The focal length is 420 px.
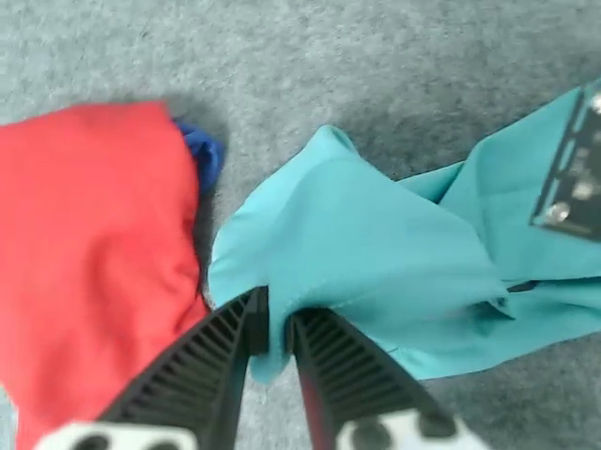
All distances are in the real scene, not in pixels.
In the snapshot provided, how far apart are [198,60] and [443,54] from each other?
5.89 inches

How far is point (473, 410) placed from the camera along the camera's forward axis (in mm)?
250

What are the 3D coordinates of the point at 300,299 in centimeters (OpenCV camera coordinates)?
(0.1, 2.2, 12.4)

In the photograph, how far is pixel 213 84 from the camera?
0.878 ft

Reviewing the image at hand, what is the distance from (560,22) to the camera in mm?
240

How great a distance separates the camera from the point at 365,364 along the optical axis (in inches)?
3.81

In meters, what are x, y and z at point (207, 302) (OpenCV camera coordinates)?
(-0.059, 0.049, 0.272)

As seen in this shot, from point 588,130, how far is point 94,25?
292 millimetres

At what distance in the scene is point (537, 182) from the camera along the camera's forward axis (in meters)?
0.224

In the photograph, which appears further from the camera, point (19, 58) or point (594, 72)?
point (19, 58)

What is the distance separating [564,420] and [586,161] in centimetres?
21.1

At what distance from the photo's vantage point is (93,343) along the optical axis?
0.241 m

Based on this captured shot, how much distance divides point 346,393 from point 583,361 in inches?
8.65

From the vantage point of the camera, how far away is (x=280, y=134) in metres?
0.262

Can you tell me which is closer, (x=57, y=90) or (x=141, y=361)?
(x=141, y=361)

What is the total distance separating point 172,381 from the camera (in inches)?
3.50

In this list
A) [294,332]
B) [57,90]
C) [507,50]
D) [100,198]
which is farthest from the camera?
[57,90]

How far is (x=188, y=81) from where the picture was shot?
0.270 metres

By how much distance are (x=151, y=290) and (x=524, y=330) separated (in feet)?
0.682

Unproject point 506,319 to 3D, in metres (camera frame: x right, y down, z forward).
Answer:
(0.112, 0.050, 0.229)

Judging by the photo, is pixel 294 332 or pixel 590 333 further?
pixel 590 333

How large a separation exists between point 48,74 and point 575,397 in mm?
385

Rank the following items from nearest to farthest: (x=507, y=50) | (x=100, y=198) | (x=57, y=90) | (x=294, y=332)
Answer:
1. (x=294, y=332)
2. (x=100, y=198)
3. (x=507, y=50)
4. (x=57, y=90)
